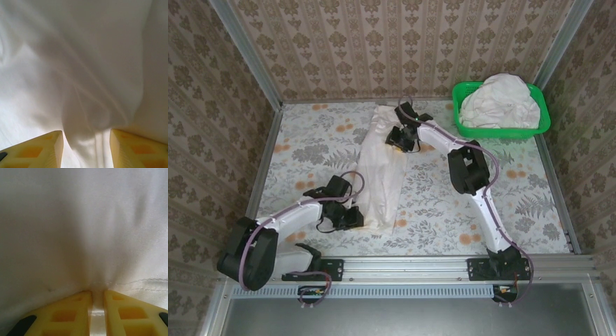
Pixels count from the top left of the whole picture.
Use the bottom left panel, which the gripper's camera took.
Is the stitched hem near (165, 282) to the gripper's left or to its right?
right
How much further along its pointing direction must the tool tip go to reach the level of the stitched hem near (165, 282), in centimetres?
2.8 cm
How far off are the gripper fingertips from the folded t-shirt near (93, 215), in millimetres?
49 mm
